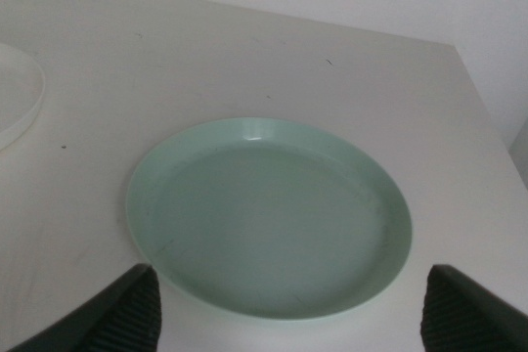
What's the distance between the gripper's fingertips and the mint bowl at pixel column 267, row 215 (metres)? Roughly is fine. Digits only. 0.19
